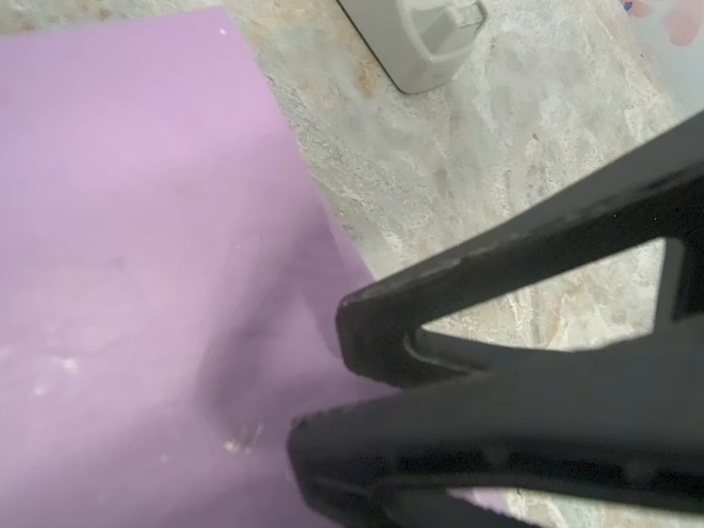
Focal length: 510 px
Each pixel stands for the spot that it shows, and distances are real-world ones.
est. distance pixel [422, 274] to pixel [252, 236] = 3.5 cm.
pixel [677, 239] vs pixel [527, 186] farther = Pixel [527, 186].
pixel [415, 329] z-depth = 9.9 cm.
